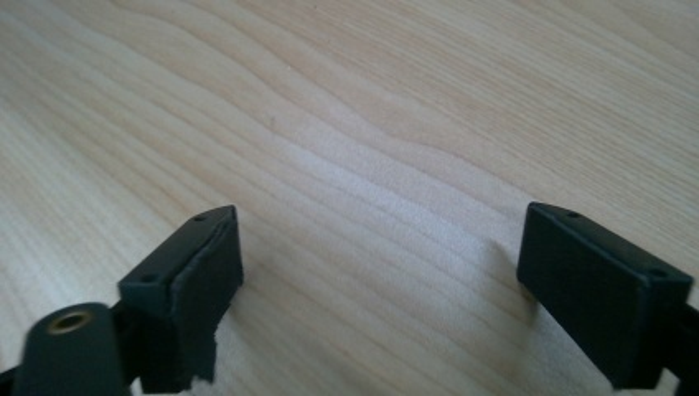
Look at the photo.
The direct distance between the surface at x=210, y=84 and the surface at x=292, y=98 works out to 0.032 m.
The camera sees the surface at x=495, y=183 at a depth of 0.114 m.
From the viewpoint of this photo, the surface at x=94, y=180 is 0.116 m away.
Relative to the surface at x=452, y=362, the surface at x=292, y=98 is further back by 0.038 m.
